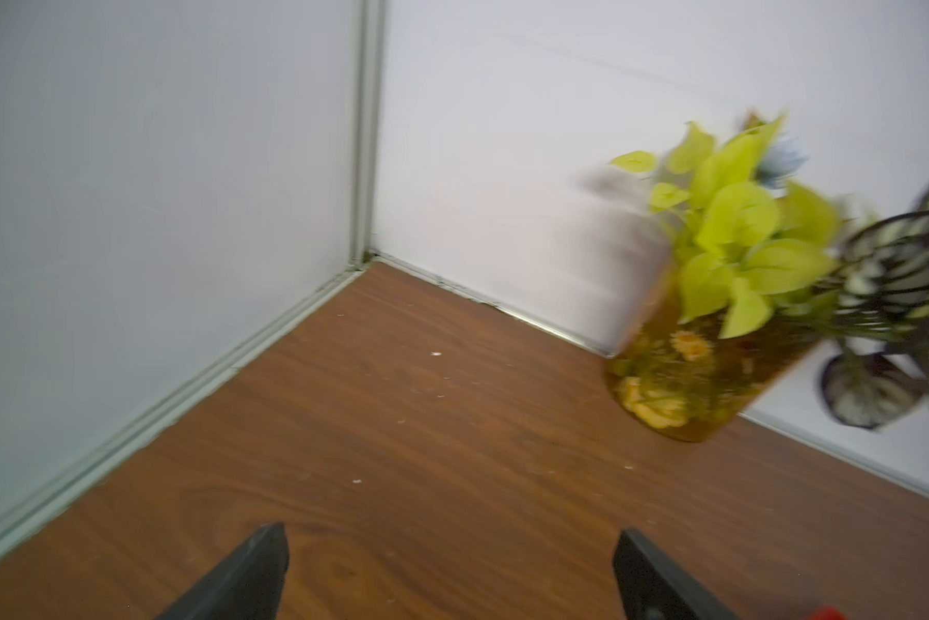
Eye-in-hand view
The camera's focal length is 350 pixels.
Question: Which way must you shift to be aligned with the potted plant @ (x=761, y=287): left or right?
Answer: right

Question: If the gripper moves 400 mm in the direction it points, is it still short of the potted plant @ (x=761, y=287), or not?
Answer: No.

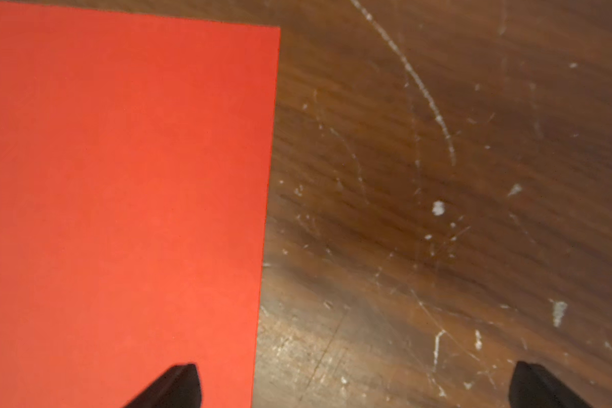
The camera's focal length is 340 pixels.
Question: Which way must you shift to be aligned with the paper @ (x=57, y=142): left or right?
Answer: left

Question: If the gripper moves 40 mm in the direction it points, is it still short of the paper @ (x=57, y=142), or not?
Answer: Yes.

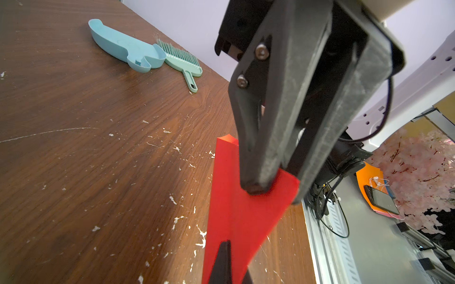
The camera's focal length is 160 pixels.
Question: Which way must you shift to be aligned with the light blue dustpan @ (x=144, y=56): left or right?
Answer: left

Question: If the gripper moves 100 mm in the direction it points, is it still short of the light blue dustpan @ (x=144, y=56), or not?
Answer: Yes.

